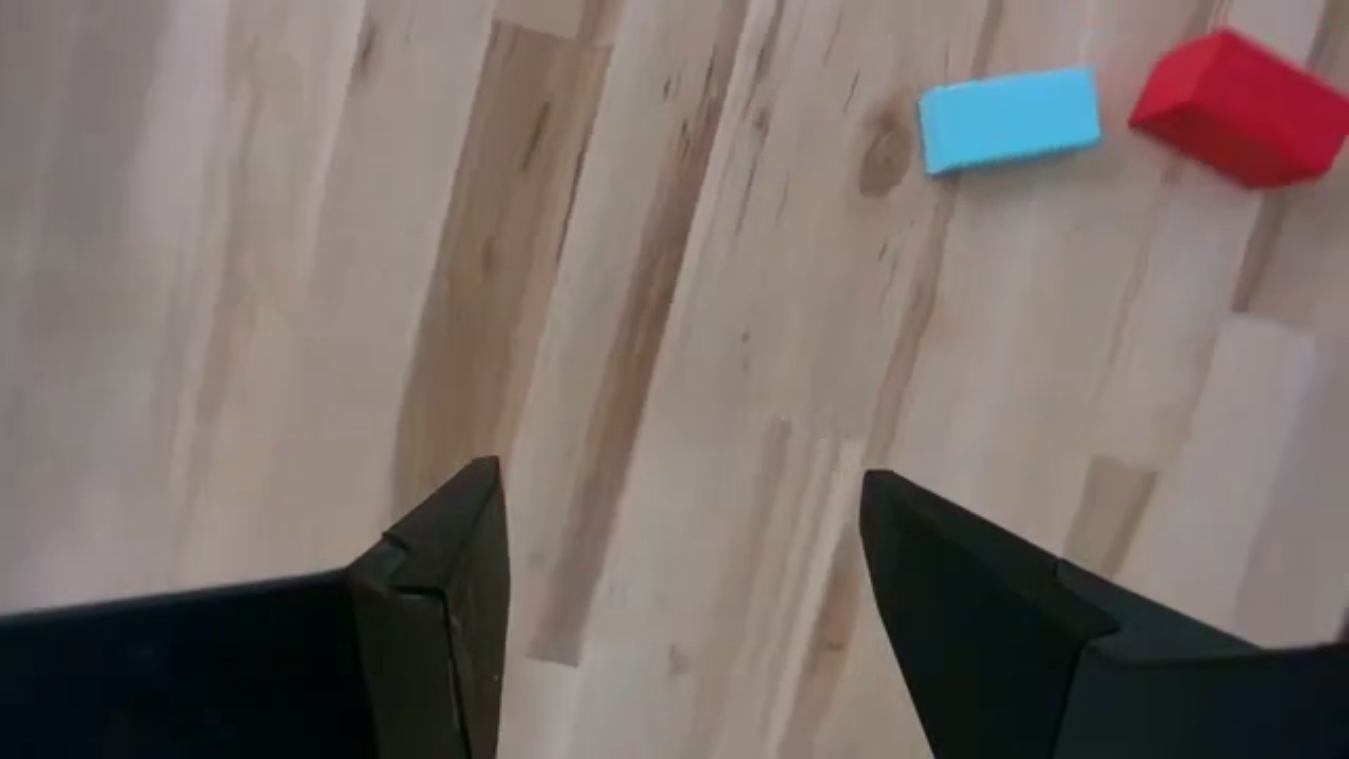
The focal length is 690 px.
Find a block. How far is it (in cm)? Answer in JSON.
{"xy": [1014, 117], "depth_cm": 24.3}
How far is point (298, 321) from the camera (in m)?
0.24
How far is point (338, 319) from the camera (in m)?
0.25
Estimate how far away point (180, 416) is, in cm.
24.4
